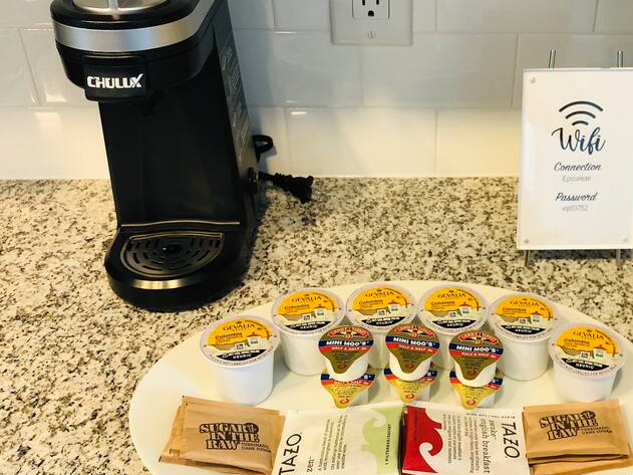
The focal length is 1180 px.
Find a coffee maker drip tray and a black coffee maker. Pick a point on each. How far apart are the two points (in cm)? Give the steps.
Coffee maker drip tray: at (171, 252), depth ≈ 90.2 cm
Black coffee maker: at (166, 124), depth ≈ 88.1 cm
Gap in the image plane ≈ 9.7 cm
Depth gap = 90.2 - 88.1 = 2.1 cm
Straight-line distance = sqrt(gap in the image plane^2 + depth gap^2) = sqrt(9.7^2 + 2.1^2) = 9.9 cm
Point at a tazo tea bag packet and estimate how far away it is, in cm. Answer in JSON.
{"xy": [337, 450], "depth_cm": 75.5}
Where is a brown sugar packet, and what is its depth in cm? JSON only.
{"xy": [224, 437], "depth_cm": 75.5}
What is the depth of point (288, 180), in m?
1.020
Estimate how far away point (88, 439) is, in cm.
77.6
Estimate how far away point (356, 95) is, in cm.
101.2
